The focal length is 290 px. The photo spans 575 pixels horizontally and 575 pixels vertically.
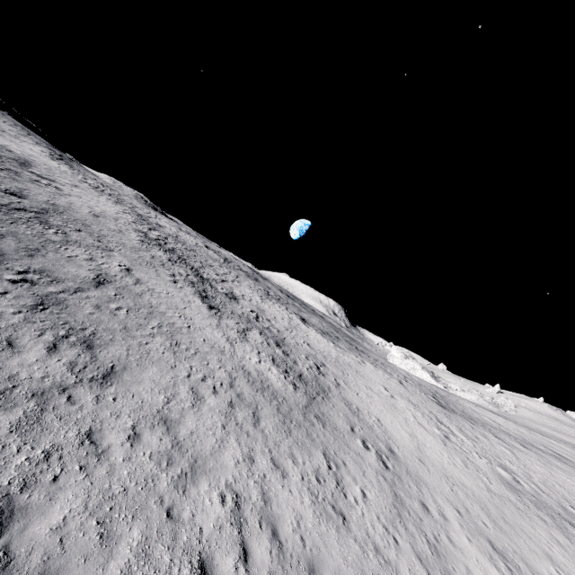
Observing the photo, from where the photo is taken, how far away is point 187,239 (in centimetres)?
5444

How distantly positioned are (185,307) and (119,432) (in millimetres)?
11252

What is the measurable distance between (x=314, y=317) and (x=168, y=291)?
43318 mm

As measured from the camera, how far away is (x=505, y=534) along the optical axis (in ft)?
43.6

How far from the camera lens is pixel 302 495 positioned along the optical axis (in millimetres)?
9469

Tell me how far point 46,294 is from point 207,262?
2969cm

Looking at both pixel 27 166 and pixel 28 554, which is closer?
pixel 28 554

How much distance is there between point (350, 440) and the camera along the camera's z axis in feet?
46.9

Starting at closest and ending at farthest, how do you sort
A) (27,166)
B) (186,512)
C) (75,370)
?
(186,512) < (75,370) < (27,166)

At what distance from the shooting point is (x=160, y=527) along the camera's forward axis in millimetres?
6422

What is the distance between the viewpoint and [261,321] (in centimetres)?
2630

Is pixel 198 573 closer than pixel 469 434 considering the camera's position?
Yes

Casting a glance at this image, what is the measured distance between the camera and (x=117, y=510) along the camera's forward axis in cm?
625

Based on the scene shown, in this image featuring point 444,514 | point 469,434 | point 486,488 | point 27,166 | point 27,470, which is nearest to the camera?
point 27,470

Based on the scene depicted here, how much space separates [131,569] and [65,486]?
7.17ft

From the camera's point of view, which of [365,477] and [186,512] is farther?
[365,477]

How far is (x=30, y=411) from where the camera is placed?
23.4 feet

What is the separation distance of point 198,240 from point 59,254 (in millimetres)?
53018

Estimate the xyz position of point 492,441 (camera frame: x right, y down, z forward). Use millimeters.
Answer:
(18421, 13826, 25797)

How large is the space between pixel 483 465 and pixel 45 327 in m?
26.1

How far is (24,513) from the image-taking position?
540 centimetres

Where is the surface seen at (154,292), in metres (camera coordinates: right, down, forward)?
(-8.37, 0.31, 18.03)

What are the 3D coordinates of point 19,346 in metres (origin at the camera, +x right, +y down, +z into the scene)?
(-8.03, 1.76, 8.61)
